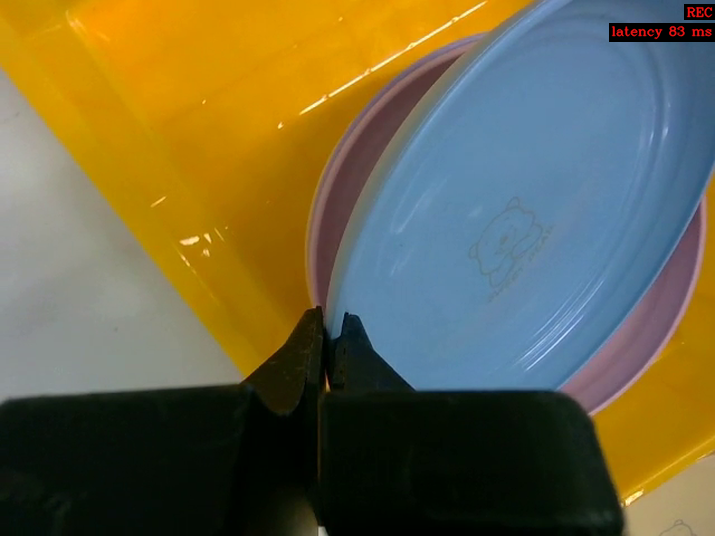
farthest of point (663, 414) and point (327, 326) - Point (663, 414)
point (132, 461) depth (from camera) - 1.2 inches
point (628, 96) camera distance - 6.5 inches
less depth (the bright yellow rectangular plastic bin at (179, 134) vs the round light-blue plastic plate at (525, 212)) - The round light-blue plastic plate
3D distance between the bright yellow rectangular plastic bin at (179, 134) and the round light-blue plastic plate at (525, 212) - 6.5 inches
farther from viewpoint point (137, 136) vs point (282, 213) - Point (282, 213)
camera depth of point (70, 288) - 8.7 inches
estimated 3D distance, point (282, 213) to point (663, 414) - 10.2 inches
